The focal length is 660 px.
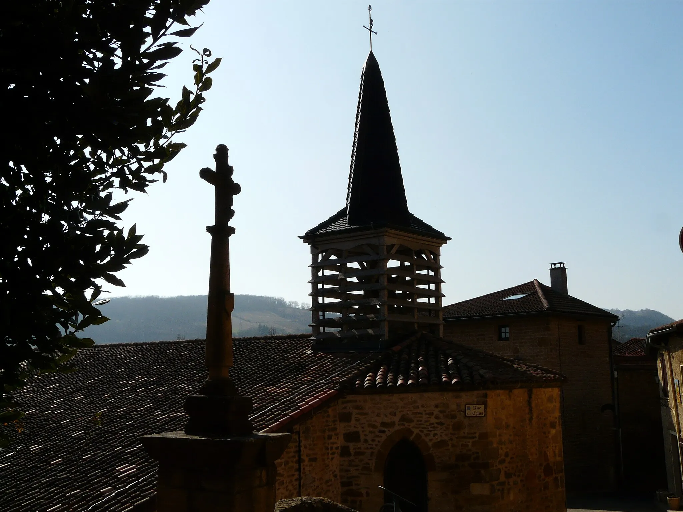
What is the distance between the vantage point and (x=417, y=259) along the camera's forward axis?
1669 cm

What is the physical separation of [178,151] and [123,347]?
1854 cm

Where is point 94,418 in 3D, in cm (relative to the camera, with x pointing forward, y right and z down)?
(1469, -547, 359)

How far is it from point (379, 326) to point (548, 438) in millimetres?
4365

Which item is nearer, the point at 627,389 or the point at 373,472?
the point at 373,472

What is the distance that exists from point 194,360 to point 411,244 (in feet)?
21.5

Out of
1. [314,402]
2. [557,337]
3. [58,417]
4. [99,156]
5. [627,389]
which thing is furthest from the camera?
[627,389]

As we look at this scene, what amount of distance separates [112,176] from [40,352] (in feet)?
4.20

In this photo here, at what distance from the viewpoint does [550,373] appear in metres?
14.5

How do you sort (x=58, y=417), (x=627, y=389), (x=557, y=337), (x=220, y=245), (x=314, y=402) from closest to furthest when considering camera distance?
(x=220, y=245), (x=314, y=402), (x=58, y=417), (x=557, y=337), (x=627, y=389)

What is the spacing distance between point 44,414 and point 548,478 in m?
11.8

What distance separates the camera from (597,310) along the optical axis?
28156mm

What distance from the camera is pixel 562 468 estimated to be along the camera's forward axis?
13.7 meters

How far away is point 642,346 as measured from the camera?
33.4 m

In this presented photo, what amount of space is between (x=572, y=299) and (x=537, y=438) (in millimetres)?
17138

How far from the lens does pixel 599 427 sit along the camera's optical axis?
26.9 metres

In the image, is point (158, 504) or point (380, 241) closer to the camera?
point (158, 504)

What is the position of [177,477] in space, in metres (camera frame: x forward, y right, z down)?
(4.87, -1.21, 1.62)

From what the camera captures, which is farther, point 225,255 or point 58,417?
point 58,417

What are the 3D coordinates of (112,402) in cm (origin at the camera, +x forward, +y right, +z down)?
(1579, -546, 349)

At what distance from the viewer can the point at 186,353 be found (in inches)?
736

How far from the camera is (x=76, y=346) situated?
180 inches

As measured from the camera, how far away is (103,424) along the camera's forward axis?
14117mm
